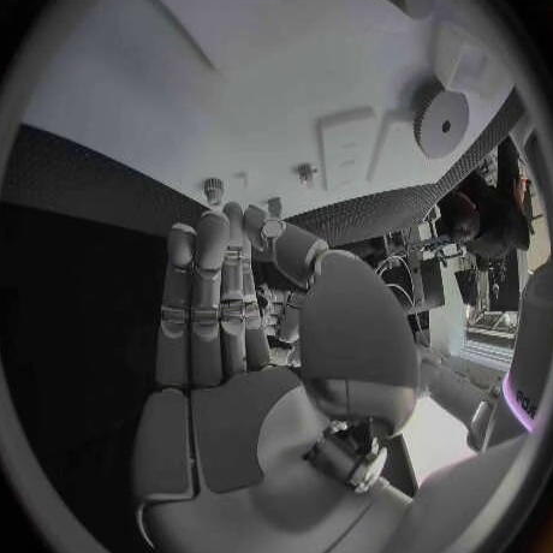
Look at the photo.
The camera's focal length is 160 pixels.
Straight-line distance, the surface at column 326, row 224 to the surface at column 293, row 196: 18.1 centimeters.
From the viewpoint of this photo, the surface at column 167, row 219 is 21.3 centimeters away.
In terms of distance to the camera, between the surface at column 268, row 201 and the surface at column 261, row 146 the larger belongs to the surface at column 268, row 201.
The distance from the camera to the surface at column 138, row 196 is 14.2 centimeters.
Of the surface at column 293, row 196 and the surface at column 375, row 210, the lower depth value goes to the surface at column 293, row 196.
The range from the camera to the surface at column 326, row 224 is 38.5 centimeters.
